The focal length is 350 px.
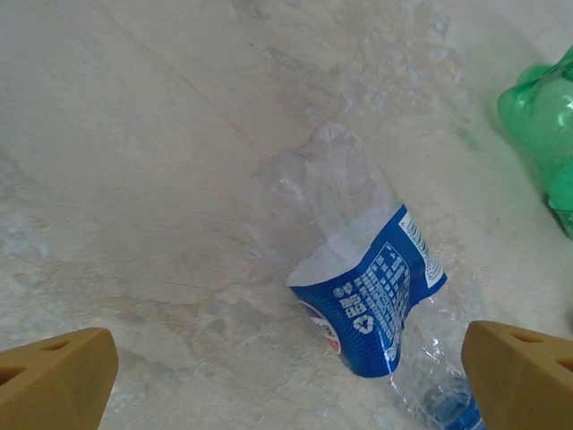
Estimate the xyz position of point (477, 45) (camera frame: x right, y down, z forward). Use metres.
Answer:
(0.126, -0.108, 0.223)

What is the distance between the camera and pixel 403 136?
0.196 meters

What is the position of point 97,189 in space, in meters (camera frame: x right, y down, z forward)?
(-0.081, -0.010, 0.151)

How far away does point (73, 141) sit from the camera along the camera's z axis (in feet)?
0.500

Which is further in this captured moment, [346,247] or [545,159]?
[545,159]

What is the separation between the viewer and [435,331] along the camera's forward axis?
7.14 inches

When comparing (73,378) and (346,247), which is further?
(346,247)

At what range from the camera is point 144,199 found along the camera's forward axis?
156mm

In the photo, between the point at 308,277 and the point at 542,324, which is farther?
the point at 542,324

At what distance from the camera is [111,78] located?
16.1 centimetres

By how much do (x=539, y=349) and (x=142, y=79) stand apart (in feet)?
0.581

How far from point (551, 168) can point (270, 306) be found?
6.66 inches

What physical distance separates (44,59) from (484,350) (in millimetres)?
199

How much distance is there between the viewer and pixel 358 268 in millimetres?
122

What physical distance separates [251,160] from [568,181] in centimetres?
17.1

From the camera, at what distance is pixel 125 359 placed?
5.64 inches

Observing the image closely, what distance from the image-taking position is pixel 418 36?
211 millimetres
